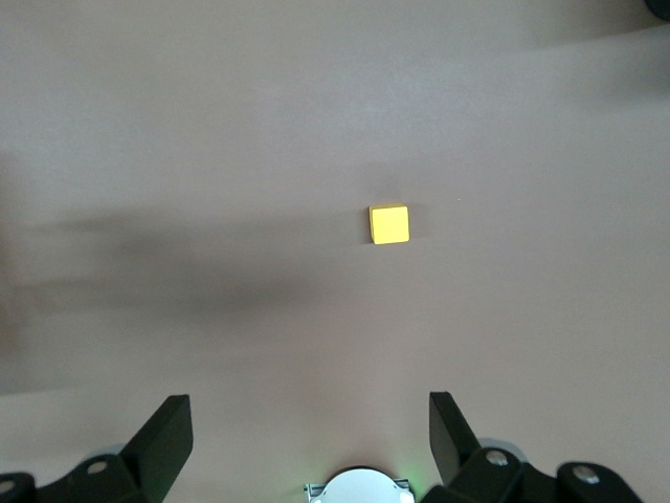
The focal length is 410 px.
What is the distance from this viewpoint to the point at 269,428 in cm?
70.1

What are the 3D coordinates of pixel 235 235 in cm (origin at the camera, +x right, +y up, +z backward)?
(-15.6, 2.7, -61.7)

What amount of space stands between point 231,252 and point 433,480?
1.783ft

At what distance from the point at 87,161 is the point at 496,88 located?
0.599 metres

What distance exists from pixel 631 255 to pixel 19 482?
29.60 inches

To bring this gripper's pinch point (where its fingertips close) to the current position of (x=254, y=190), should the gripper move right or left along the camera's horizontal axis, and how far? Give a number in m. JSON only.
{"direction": "left", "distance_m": 0.112}

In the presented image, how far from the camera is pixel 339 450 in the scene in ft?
2.336

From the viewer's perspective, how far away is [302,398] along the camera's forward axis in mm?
686

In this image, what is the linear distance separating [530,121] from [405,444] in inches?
22.23

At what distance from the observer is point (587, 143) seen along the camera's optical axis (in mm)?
583

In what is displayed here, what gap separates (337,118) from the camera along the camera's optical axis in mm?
576

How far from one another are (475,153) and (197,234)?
0.431 metres

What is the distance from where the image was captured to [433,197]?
1.980 ft

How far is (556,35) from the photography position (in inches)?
21.57

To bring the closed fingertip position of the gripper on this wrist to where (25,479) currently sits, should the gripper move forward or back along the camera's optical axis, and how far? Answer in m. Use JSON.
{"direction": "back", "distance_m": 0.063}

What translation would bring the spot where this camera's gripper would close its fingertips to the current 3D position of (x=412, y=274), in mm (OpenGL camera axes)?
(128, 27, -469)

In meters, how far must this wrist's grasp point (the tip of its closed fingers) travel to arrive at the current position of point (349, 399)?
0.557

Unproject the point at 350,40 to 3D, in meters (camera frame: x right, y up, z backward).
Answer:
(0.017, 0.291, -0.550)

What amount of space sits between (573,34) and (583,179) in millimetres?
201

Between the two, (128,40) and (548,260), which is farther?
(548,260)

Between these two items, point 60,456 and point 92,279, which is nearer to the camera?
point 92,279

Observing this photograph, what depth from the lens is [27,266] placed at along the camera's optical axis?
62.9 cm

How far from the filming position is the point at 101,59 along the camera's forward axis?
0.555 m

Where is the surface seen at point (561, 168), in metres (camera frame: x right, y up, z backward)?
(0.330, 0.125, -0.592)
